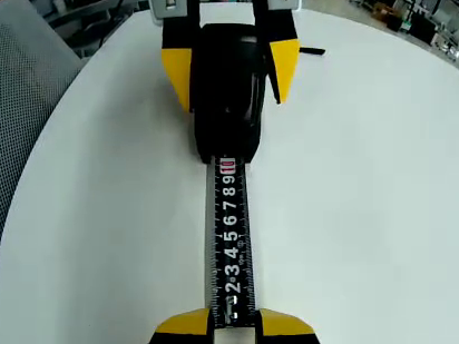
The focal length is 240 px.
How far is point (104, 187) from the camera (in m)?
0.158
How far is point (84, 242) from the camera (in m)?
0.138
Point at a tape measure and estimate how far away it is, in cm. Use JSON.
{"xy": [231, 281], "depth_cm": 12.3}
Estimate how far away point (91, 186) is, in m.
0.158
